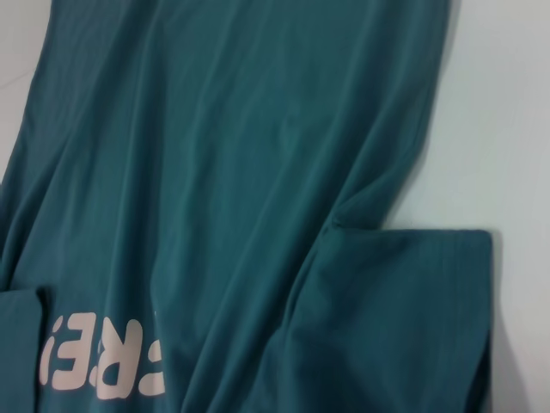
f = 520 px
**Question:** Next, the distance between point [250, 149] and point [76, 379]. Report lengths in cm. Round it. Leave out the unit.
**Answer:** 20

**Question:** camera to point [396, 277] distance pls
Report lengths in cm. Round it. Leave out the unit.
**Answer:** 23

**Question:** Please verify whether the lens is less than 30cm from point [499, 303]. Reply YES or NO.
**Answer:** YES

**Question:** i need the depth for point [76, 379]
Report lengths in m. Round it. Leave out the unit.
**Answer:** 0.36

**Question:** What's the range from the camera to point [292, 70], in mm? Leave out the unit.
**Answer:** 328

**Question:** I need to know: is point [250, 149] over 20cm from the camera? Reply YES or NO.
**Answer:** YES

